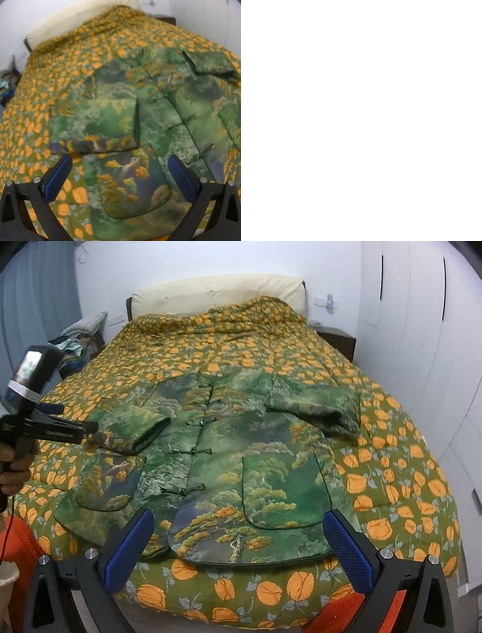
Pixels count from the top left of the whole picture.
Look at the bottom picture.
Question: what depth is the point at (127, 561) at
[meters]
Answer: 0.070 m

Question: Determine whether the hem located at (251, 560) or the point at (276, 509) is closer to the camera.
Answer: the hem located at (251, 560)

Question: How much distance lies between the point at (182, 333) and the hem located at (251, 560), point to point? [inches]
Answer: 59.1 in

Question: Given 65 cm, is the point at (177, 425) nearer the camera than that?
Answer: yes

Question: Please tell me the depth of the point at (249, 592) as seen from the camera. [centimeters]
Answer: 20.8 cm

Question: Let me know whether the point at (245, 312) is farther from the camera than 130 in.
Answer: no

